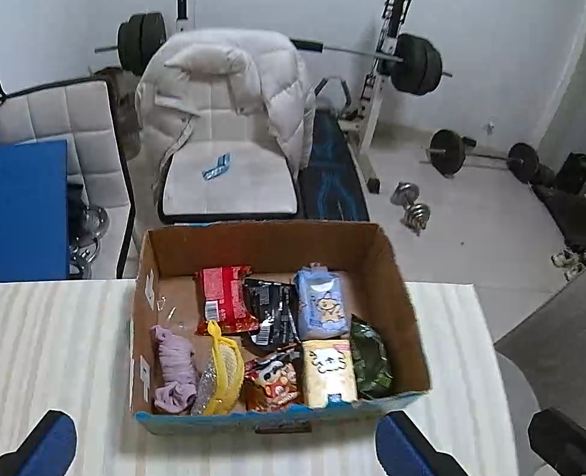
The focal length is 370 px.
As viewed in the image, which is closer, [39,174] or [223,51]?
[39,174]

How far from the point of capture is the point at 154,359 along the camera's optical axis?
0.426 metres

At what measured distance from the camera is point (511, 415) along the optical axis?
737mm

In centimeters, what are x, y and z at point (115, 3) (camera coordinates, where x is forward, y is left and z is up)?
(137.9, 76.4, 119.0)

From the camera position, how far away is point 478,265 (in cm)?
165.3

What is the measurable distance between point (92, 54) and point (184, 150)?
86.4 centimetres

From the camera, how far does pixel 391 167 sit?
201.1 cm

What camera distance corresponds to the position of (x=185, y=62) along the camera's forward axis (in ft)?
3.349

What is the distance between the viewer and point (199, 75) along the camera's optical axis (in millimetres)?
1081

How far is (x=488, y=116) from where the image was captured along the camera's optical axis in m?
2.137

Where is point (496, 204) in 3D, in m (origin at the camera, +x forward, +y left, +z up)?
(2.022, -1.253, 0.254)

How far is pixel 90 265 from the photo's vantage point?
0.859 metres

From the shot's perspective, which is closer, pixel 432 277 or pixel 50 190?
pixel 50 190

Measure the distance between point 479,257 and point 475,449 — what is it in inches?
56.98

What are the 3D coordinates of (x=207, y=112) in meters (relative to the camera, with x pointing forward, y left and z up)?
(1.185, 0.271, 0.434)

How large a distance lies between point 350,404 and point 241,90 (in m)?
1.059

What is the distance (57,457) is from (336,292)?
0.452 metres

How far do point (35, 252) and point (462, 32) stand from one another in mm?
2253

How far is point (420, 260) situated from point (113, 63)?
1706 millimetres

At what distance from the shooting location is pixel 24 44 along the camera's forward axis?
0.852 metres

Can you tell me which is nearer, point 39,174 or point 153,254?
point 153,254

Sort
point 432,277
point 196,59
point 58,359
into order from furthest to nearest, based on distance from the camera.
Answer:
point 432,277
point 196,59
point 58,359

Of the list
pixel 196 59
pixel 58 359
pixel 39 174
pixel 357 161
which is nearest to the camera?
pixel 58 359
